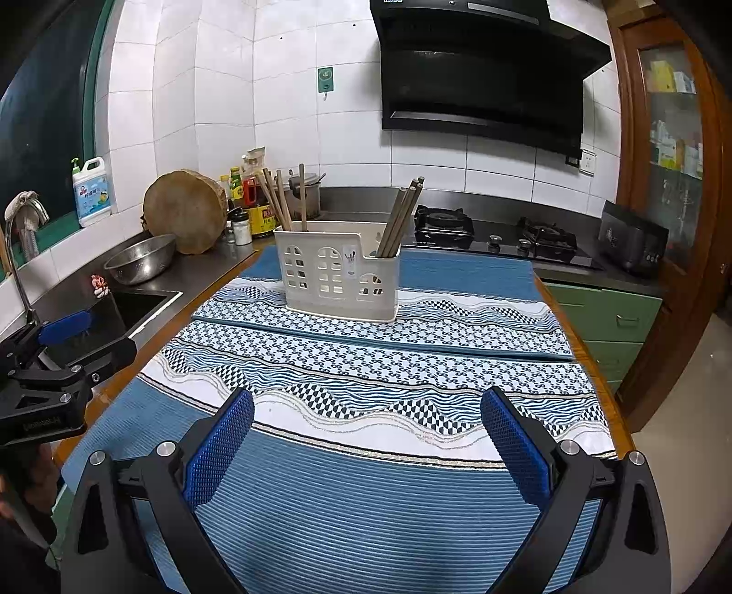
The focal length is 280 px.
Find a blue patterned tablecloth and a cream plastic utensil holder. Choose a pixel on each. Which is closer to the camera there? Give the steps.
Blue patterned tablecloth: pixel (366, 480), depth ≈ 23.1 cm
Cream plastic utensil holder: pixel (336, 270), depth ≈ 41.1 cm
Depths: 23.1 < 41.1
Closer: blue patterned tablecloth
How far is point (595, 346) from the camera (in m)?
0.79
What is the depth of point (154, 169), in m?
0.81
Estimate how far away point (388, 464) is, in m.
0.25
